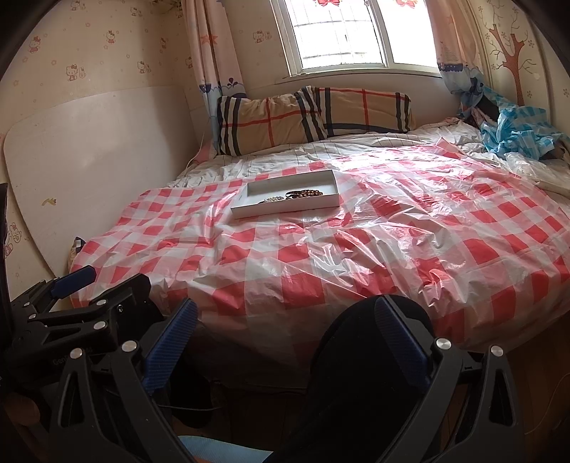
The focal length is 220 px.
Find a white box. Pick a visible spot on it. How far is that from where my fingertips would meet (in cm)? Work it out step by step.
Where the fingertips would meet: pixel (288, 299), depth: about 12.9 cm
White box: pixel (317, 179), depth: about 68.3 cm
Ahead = object depth - fingertip depth = 68.3 - 12.9 = 55.4 cm
Right of the fingertips: about 10.0 cm
Down from the fingertips: about -22.8 cm
Distance = sqrt(ahead^2 + right^2 + down^2) = sqrt(55.4^2 + 10.0^2 + (-22.8)^2) = 60.7 cm
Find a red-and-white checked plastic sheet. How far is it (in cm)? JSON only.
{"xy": [446, 230], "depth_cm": 31.5}
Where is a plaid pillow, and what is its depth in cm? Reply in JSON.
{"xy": [252, 126], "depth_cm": 113.4}
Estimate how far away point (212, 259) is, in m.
0.42
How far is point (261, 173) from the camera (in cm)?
91.9
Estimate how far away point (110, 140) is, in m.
0.70
